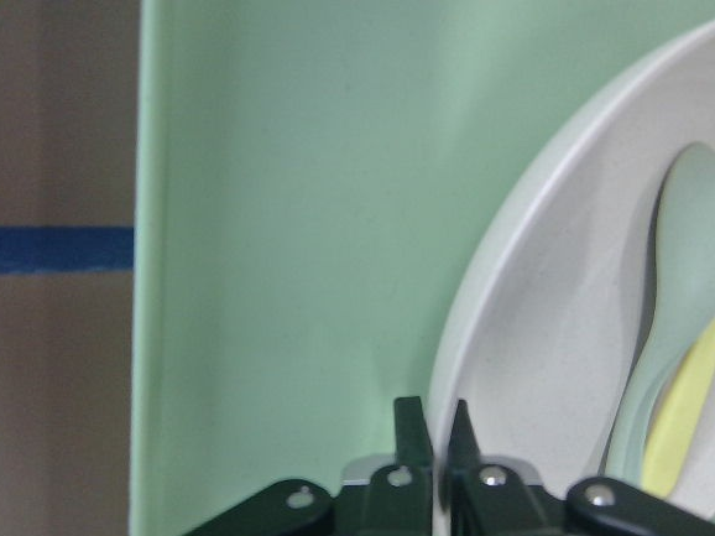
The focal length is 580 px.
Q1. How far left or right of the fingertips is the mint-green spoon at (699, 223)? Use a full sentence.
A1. The lateral shift required before the jaws line up with the mint-green spoon at (699, 223) is 8.7 centimetres right.

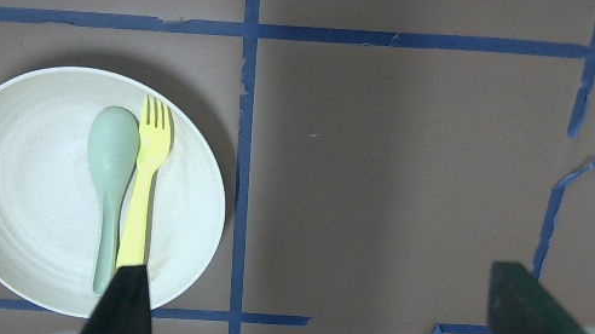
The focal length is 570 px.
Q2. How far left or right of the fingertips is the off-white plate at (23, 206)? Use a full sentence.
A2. The lateral shift required before the jaws line up with the off-white plate at (23, 206) is 21.0 centimetres left.

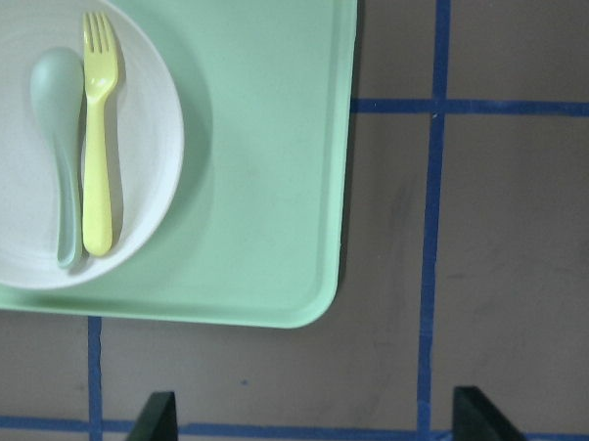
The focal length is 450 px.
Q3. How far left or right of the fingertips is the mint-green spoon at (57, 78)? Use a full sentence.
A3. The lateral shift required before the jaws line up with the mint-green spoon at (57, 78) is 15.9 centimetres left.

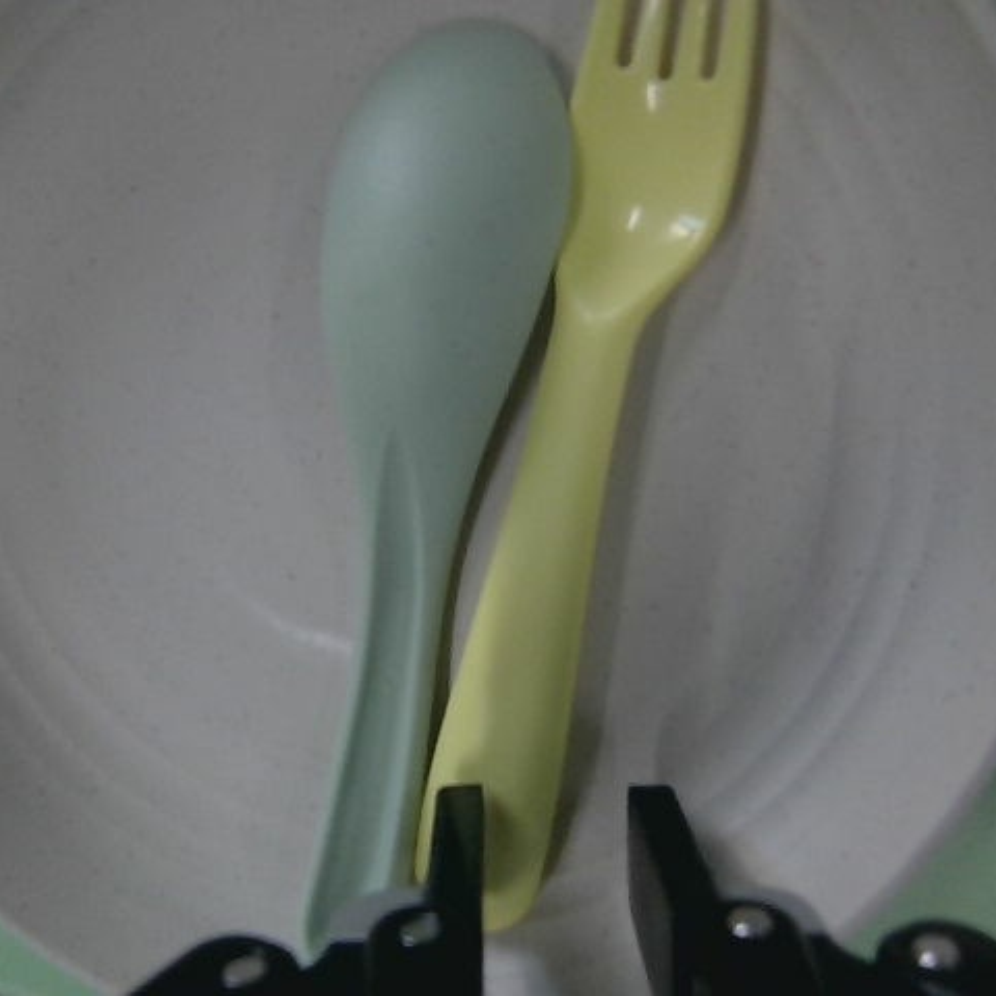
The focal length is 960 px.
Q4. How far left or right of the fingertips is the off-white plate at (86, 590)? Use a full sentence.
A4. The lateral shift required before the jaws line up with the off-white plate at (86, 590) is 8.2 centimetres left.

